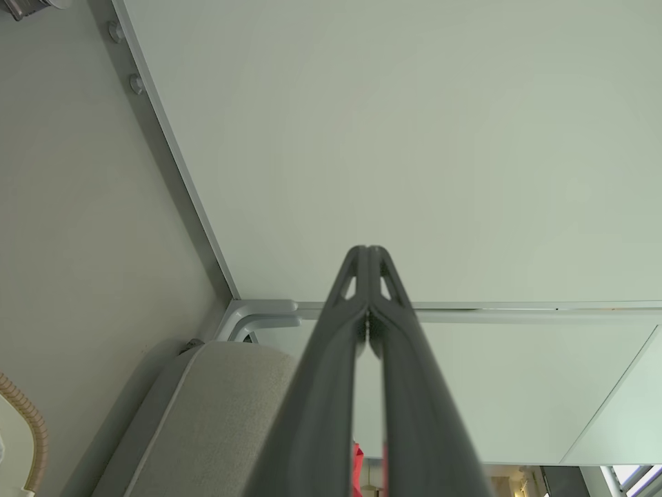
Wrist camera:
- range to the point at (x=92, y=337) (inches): 24
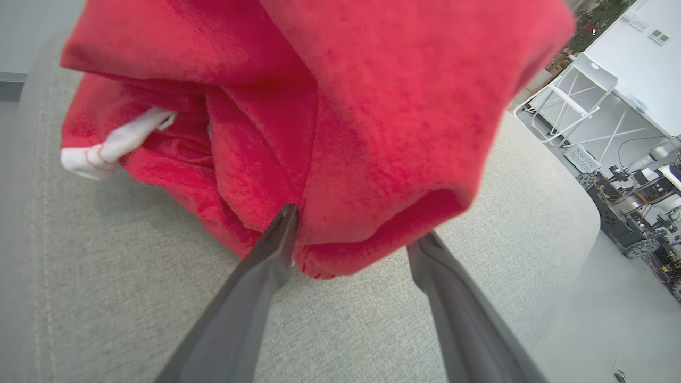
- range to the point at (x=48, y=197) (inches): 6
